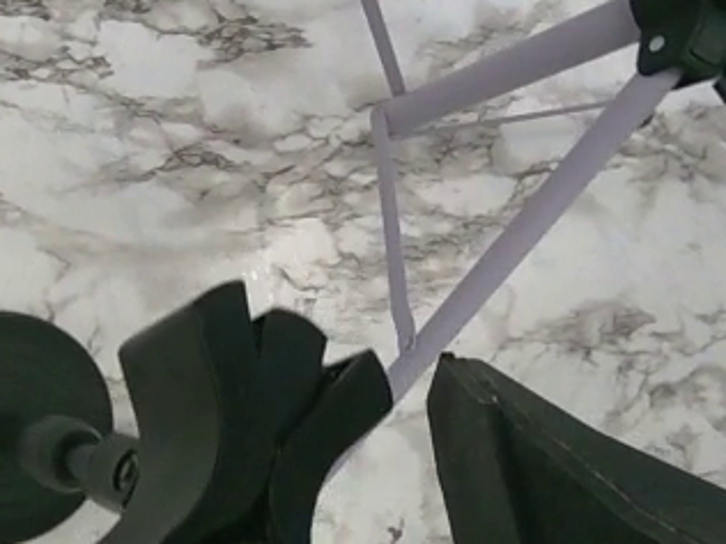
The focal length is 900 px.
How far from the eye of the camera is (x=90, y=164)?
44.5cm

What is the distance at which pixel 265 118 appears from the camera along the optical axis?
1.645 ft

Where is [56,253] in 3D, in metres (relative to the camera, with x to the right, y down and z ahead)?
(-0.152, -0.009, 0.431)

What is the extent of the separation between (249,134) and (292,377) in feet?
1.05

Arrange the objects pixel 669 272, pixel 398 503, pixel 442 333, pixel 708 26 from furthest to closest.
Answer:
1. pixel 669 272
2. pixel 398 503
3. pixel 442 333
4. pixel 708 26

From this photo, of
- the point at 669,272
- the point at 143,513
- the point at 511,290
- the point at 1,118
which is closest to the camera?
the point at 143,513

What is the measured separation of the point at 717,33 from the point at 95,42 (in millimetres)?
291

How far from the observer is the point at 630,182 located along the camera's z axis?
0.65m

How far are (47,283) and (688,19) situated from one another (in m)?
0.30

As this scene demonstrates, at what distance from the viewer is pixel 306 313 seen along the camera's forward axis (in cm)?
50.5

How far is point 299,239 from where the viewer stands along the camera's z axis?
1.662 ft

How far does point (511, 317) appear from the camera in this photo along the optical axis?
583 millimetres

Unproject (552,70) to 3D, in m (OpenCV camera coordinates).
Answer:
(0.077, -0.084, 0.388)

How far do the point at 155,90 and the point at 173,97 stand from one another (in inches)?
0.42

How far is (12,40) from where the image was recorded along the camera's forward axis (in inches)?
16.87

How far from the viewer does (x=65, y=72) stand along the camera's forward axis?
0.44m

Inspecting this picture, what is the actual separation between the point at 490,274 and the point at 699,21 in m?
0.12

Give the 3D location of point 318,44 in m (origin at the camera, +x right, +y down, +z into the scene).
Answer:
(-0.027, -0.132, 0.524)

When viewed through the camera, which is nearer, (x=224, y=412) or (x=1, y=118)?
(x=224, y=412)

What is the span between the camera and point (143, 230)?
1.500 feet

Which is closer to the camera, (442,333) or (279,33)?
(442,333)

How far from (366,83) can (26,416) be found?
275 mm

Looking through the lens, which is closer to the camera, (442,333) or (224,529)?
(224,529)
